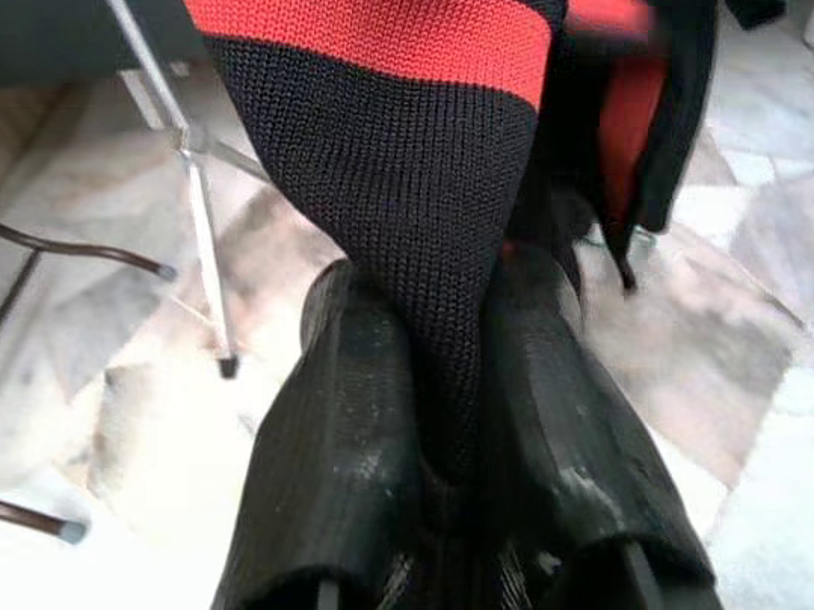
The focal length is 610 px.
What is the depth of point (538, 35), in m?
0.08
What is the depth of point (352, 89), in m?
0.07
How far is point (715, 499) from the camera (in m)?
0.74
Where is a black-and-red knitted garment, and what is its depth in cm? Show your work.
Pixel: (384, 70)
Edge pixels: (286, 195), (545, 65)
Span in pixels = √((545 - 286)² + (195 - 65)²) = 290 px
Real span ≈ 3.7 cm
Depth = focal length · real span / span in pixels = 610 · 3.7 / 290 = 7.8 cm
